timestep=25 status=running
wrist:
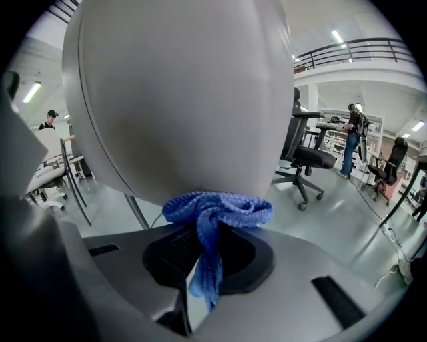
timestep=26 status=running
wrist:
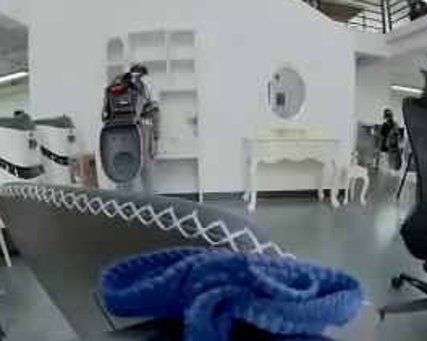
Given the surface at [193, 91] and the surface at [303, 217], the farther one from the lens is the surface at [193, 91].
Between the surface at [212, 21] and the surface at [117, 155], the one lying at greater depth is the surface at [212, 21].
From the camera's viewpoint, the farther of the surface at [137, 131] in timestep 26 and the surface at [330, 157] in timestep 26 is the surface at [330, 157] in timestep 26.
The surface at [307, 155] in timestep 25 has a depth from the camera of 63.3 centimeters.
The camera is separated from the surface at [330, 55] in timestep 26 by 258.9 centimeters.
